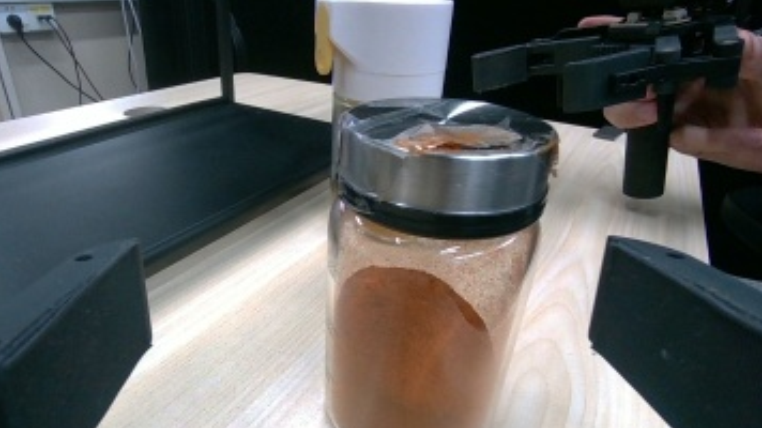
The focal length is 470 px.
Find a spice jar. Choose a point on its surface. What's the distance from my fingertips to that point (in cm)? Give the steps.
Where the fingertips would meet: at (371, 249), depth ≈ 11.4 cm
Spice jar: at (444, 170), depth ≈ 10.0 cm
Forward = object depth − fingertip depth = 10.0 − 11.4 = -1.4 cm
Right of the fingertips ≈ 1.4 cm
Down from the fingertips ≈ -1.8 cm
Total distance = √(forward² + right² + down²) = √((-1.4)² + 1.4² + (-1.8)²) = 2.7 cm
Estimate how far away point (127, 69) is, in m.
1.736
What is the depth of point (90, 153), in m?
0.359
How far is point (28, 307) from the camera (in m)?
0.065
